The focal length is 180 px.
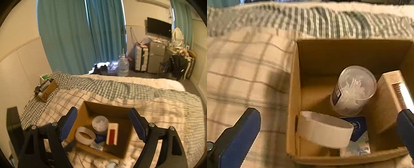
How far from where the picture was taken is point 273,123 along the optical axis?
27.0 cm

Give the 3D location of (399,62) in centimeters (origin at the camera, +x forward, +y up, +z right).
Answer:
(32.2, 4.1, 18.0)

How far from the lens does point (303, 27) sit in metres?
0.428

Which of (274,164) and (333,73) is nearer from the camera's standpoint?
(274,164)

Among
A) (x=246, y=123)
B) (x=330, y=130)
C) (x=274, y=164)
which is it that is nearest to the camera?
(x=246, y=123)

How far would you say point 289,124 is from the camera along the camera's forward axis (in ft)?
0.702

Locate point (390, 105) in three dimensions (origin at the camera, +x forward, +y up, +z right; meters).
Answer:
(0.232, -0.033, 0.114)

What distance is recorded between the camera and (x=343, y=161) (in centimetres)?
20.6

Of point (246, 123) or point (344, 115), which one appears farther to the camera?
point (344, 115)

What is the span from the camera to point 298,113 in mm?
290

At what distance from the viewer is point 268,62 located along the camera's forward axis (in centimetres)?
33.5

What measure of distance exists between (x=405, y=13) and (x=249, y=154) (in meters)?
0.764

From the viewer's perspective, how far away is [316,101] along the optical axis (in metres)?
0.337

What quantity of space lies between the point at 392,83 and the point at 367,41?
0.284ft

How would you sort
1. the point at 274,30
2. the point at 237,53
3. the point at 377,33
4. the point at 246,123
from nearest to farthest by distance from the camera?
the point at 246,123, the point at 237,53, the point at 274,30, the point at 377,33

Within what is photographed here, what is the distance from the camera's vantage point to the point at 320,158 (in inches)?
7.46

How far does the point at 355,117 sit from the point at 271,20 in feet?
1.026

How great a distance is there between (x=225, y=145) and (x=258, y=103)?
212 millimetres

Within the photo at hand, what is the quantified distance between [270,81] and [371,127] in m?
0.201

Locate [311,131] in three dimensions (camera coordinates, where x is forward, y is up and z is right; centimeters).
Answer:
(21.5, -5.9, 0.1)

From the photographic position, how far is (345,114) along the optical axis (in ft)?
0.987

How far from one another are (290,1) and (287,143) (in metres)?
1.802
